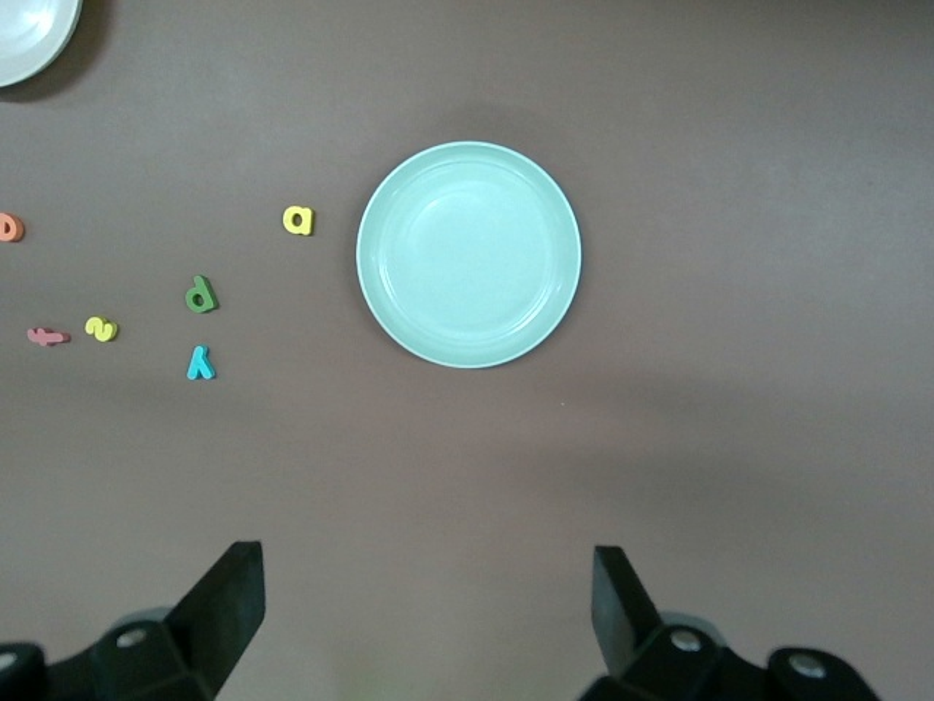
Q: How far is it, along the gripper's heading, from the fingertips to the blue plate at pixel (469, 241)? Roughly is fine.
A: 0.37 meters
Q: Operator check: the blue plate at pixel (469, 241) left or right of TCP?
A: right
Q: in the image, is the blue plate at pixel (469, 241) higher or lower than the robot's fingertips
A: higher
